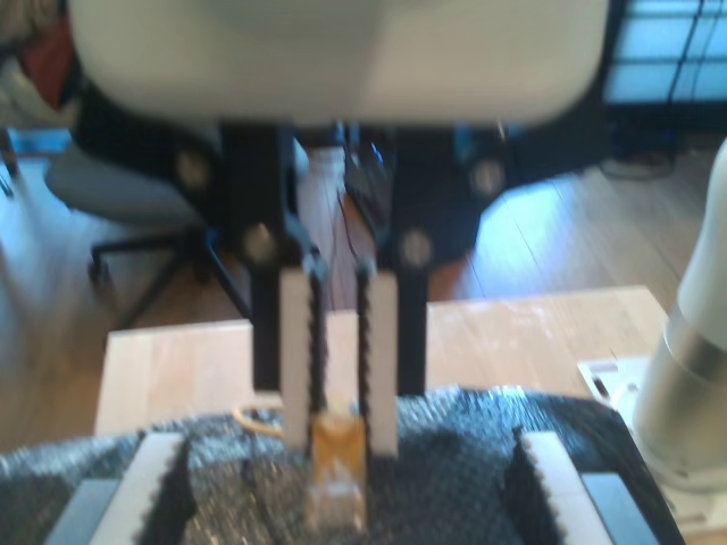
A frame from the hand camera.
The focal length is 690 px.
the surface at (x=491, y=66) observed depth (centimeters) ... 10.8
camera distance the surface at (x=612, y=269) minus the surface at (x=292, y=117) (centimeters) ... 188.1
the surface at (x=462, y=388)-the surface at (x=166, y=343) closer to camera ... surface at (x=462, y=388)
the surface at (x=612, y=269) to the surface at (x=166, y=343) straight line (centimeters) ... 157.4
the surface at (x=551, y=282) camera distance (centimeters) ... 194.0
the surface at (x=662, y=405) distance from viewpoint (centimeters) ... 58.4
d(the surface at (x=491, y=66), the surface at (x=292, y=117)) (centimeters) ... 3.3
